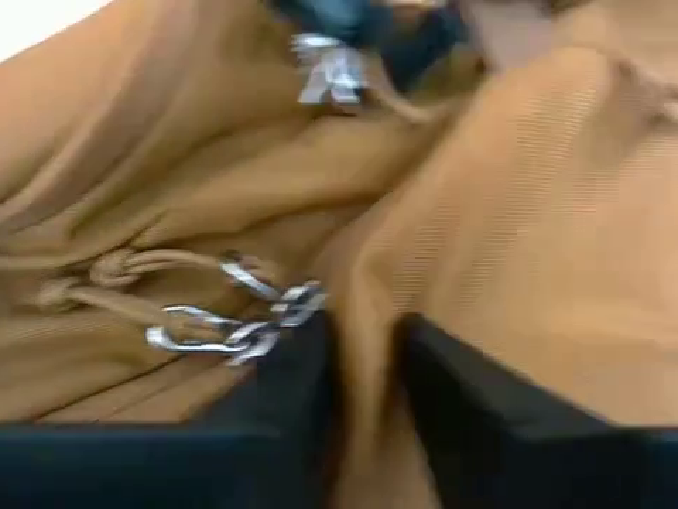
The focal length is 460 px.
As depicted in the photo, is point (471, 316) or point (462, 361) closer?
point (462, 361)

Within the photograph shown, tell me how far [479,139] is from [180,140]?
0.07 m

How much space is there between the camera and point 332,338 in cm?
9.3

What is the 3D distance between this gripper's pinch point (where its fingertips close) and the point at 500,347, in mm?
38

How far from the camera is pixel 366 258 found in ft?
0.32

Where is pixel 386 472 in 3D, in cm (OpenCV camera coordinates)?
(0.9, 4.4, 9.2)

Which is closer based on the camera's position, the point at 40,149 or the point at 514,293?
the point at 40,149

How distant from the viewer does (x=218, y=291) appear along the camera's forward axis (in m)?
0.11

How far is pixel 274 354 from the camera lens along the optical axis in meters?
0.08

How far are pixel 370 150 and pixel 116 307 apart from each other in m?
0.07

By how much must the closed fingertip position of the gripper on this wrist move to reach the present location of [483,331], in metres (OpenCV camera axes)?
(0.031, 0.002, 0.011)

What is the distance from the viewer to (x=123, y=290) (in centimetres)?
10.5

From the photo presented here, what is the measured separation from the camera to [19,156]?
0.284 ft

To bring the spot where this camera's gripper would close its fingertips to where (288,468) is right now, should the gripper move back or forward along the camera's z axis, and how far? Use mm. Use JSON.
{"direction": "back", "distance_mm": 54}

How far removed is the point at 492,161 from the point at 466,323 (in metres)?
0.04

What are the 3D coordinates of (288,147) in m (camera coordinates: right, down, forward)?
(-0.013, -0.027, 0.116)

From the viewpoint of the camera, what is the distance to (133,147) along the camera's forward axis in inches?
3.81

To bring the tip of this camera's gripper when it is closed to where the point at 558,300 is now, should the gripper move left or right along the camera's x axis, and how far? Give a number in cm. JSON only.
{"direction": "right", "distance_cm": 5.4}

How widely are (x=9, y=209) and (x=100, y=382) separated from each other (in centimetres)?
4.4

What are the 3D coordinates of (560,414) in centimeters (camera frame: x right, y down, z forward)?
(3.0, 2.2, 6.2)

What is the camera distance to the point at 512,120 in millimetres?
113

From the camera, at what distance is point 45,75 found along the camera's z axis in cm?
8.6

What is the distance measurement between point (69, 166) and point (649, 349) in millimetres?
156

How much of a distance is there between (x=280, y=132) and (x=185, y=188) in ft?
0.09

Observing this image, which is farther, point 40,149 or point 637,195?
point 637,195
